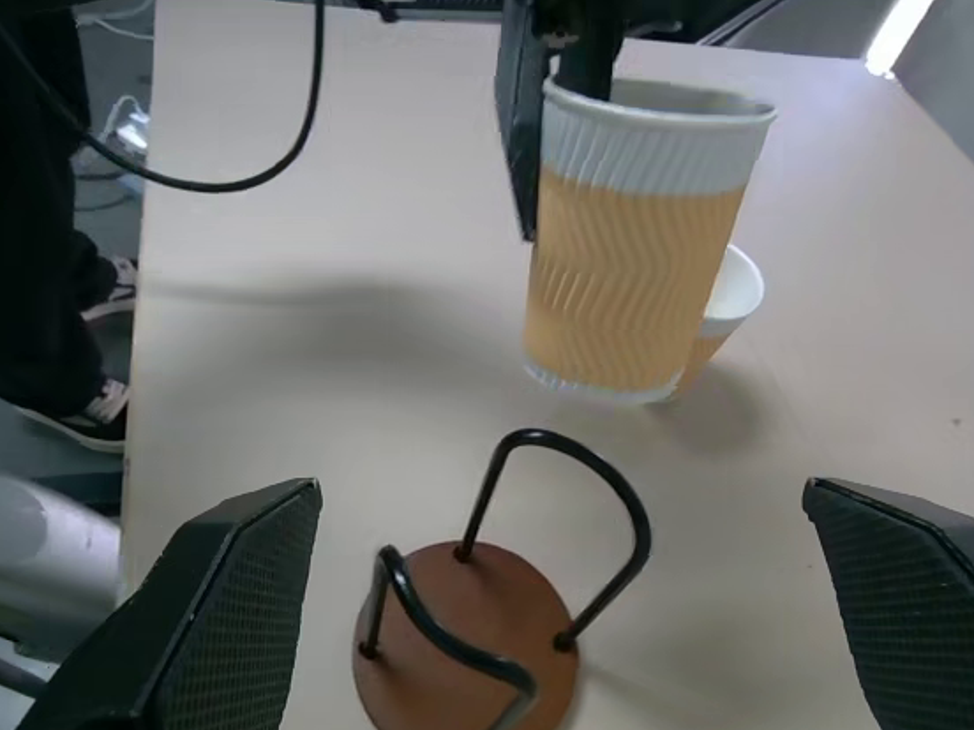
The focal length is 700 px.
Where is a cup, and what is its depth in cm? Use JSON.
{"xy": [644, 168], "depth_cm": 17.9}
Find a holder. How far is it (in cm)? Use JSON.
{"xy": [436, 692], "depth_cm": 30.3}
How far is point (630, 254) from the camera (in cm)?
19.6
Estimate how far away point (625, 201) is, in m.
0.186
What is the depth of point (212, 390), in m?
0.378
